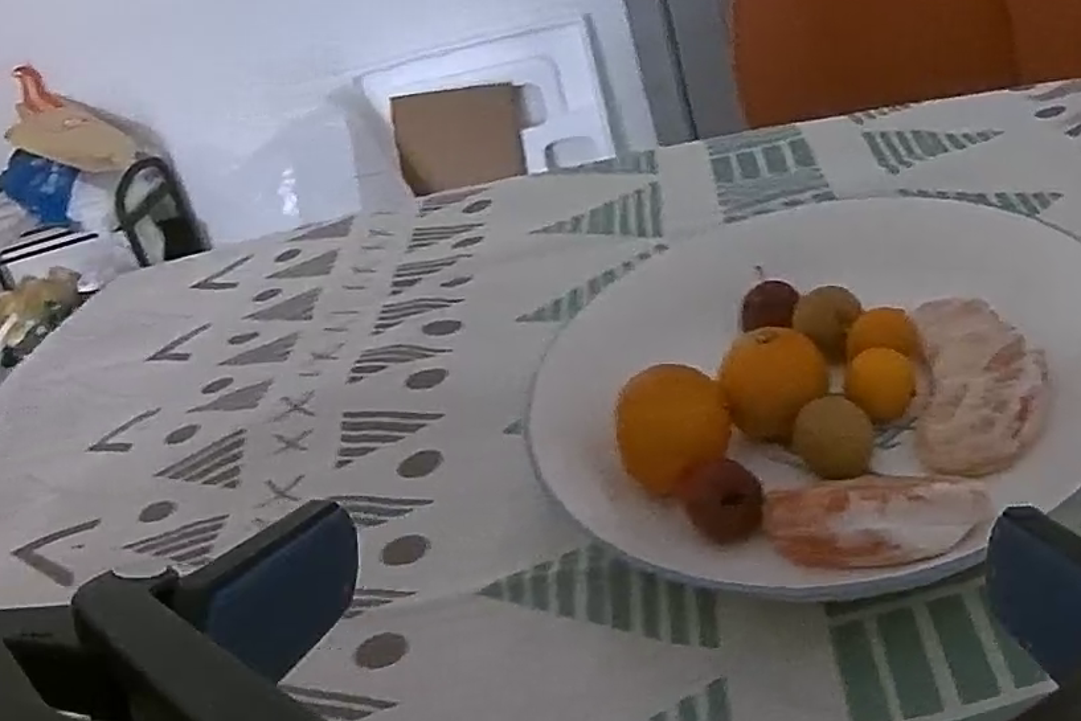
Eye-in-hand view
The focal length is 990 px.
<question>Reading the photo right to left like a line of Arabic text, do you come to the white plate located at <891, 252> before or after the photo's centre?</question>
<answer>Before</answer>
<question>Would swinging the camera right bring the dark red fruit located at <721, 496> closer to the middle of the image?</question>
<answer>Yes</answer>
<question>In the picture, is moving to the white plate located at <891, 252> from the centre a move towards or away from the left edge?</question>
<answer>Away from</answer>
